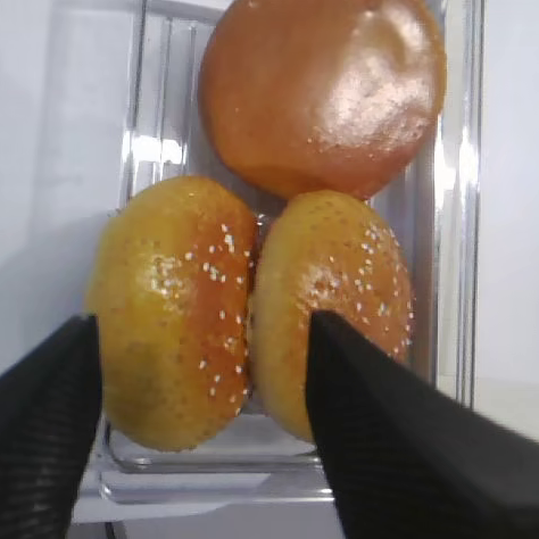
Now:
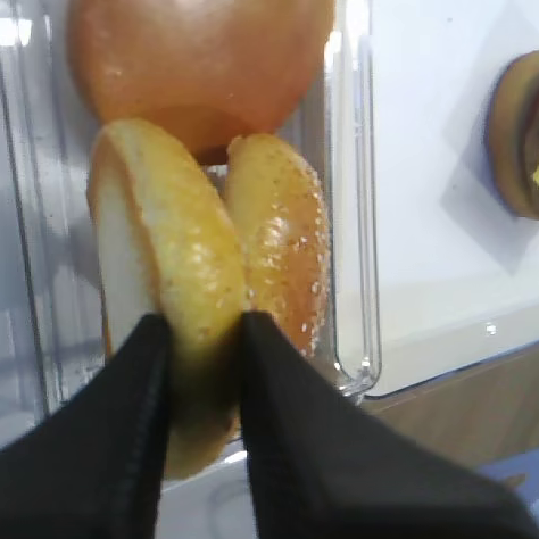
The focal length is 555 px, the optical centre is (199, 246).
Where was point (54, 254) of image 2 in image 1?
hidden
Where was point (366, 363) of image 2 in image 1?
hidden
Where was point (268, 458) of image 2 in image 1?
on the gripper
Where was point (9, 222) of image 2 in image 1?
hidden
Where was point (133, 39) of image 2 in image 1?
[252, 82]
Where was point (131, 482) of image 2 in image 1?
on the gripper
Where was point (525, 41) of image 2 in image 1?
out of view
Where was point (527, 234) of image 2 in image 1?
out of view
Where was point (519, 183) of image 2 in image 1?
out of view
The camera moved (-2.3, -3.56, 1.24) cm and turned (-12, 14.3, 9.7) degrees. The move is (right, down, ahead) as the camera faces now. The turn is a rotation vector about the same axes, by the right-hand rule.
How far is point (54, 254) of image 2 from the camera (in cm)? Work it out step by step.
Match in image 1: hidden, so can't triangulate
Depth ≈ 20.8 cm
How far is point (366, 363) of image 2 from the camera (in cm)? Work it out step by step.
Match in image 1: hidden, so can't triangulate
Depth ≈ 27.7 cm
